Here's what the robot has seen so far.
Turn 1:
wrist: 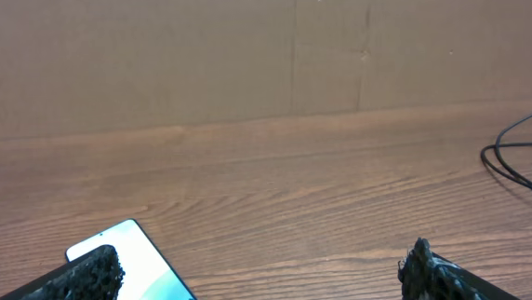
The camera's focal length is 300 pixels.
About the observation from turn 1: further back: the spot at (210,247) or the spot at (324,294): The spot at (210,247).
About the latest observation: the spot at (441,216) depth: 35 centimeters.
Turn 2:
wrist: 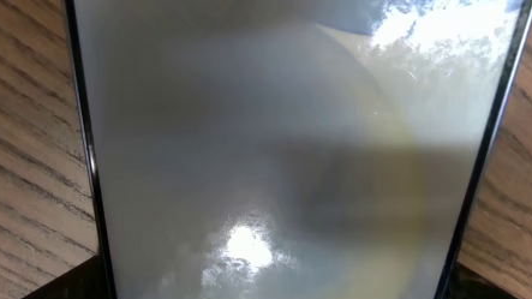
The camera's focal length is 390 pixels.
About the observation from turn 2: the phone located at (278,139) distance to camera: 7 centimeters.
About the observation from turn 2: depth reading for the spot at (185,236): 8 centimeters.
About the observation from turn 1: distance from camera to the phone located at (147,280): 28 centimeters.
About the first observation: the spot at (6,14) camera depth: 48 centimeters.
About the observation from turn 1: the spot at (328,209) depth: 37 centimeters.
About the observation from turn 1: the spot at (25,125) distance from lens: 56 centimeters.
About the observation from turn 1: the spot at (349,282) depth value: 28 centimeters.
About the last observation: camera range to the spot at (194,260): 9 centimeters.
